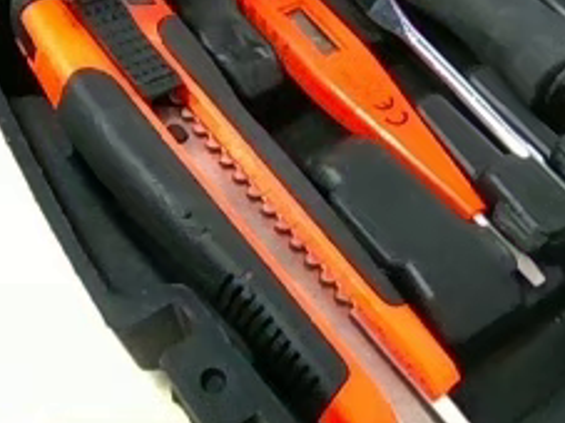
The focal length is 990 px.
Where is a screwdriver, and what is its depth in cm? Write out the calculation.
Position in the image: (334, 65)
Opposite edges: (350, 128), (394, 84)
Size in pixels = √((394 − 350)² + (128 − 84)²) = 62 px
True size ≈ 1.5 cm
Depth = focal length × true size ÷ size in pixels = 990 × 1.5 ÷ 62 = 24.0 cm
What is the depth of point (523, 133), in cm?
22.4
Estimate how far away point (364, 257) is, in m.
0.20
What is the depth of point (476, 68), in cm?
23.6
